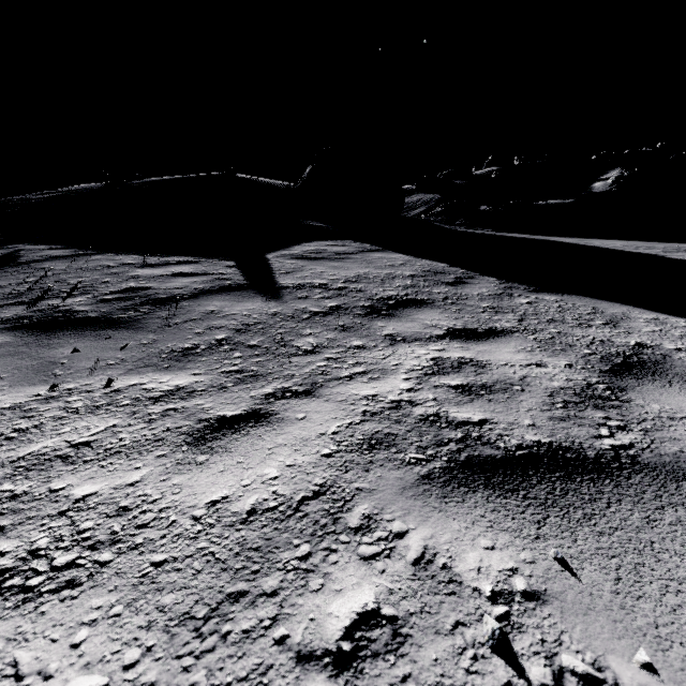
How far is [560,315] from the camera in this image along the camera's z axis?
3635mm

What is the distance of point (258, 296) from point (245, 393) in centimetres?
230

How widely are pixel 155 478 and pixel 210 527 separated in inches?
15.7

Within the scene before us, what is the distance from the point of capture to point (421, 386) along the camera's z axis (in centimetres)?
207

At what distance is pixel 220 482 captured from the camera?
1258 mm

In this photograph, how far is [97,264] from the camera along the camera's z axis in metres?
5.75

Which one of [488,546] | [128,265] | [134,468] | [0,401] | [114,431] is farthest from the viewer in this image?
[128,265]

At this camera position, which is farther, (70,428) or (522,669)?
(70,428)

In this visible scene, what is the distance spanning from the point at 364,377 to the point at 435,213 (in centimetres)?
5924

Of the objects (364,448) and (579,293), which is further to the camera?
(579,293)

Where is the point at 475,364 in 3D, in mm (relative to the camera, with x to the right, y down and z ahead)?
(943, 157, 2443)

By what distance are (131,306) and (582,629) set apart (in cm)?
437

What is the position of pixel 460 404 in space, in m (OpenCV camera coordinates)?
(0.64, 0.33, 1.86)

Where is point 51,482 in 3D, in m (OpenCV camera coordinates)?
(-1.11, 0.53, 1.31)

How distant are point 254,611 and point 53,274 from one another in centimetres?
639

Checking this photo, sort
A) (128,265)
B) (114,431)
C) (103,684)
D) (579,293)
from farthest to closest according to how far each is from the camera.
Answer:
(128,265) > (579,293) > (114,431) > (103,684)

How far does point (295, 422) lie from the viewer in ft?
5.50

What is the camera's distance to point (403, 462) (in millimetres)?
1372

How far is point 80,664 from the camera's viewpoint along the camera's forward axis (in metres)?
0.71

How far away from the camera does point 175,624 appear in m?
0.79

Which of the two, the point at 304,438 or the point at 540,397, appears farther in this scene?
the point at 540,397

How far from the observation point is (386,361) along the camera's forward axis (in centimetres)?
252

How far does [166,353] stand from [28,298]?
9.41 feet
